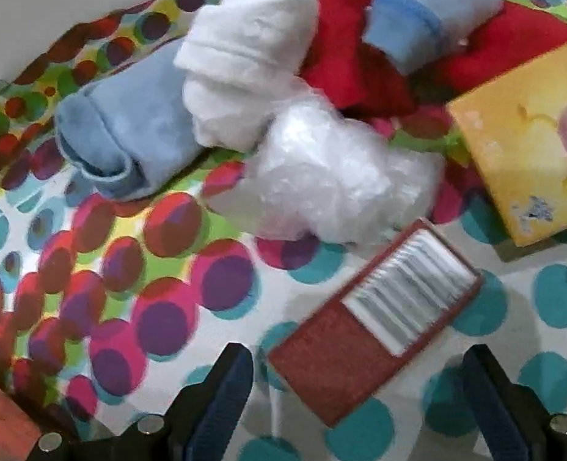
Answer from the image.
Is pixel (360,455) further away from the camera than pixel (257,339)? Answer yes or no.
Answer:
No
Tell me the distance from the viewpoint to pixel (522,8). Reply in plain English.
Answer:
Approximately 11.8 cm.
Tell me how far into the scene pixel (232,41) sits, measured from the camera. Reply in plain English.
Answer:
Maybe 11.6 cm.
How far back from the lens is pixel (152,159)? Reply in plain English.
Answer:
I'd estimate 15.5 cm.
How far does pixel (152,159) sit from pixel (478,279)? Reply in plain English.
Answer:
Best guess: 13.5 cm.
Find the depth of pixel (292,44). Reply in plain English.
Answer:
Roughly 12.5 cm from the viewpoint.
Please report the distance between the lens and pixel (478,279). Reply in plain English.
Answer:
About 9.4 cm from the camera.
Q: distance between pixel (232,41) and pixel (292,44)? Reply in plain English.
Answer:
Best guess: 2.3 cm.
